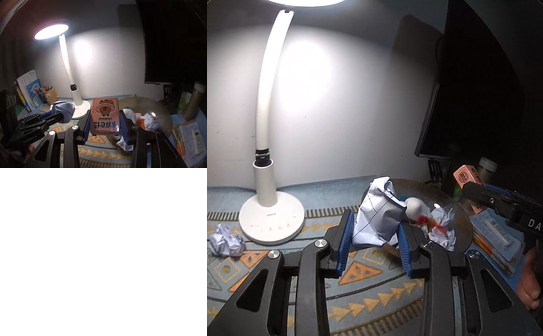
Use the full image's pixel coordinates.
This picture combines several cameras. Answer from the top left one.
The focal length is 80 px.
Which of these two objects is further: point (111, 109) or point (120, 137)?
point (120, 137)

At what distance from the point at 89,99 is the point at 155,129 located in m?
0.416

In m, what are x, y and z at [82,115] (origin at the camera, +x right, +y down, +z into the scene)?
(-0.111, 0.122, 0.380)

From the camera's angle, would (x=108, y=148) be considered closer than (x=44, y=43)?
Yes

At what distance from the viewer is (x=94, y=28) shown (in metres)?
0.307

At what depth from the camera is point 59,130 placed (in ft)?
1.008

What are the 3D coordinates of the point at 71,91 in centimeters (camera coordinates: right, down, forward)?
(-18.1, 0.0, 41.7)

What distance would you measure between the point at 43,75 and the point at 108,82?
1.716 feet

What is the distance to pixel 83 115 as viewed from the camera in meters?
0.381

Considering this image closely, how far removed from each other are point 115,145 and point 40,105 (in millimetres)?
649

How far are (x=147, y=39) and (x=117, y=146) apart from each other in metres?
0.396

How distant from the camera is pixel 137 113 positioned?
12.39 inches

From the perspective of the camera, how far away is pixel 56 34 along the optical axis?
0.804ft

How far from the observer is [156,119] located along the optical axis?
278mm

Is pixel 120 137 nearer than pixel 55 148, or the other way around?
pixel 55 148

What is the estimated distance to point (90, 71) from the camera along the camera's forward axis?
0.427 meters

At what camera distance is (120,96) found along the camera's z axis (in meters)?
0.461
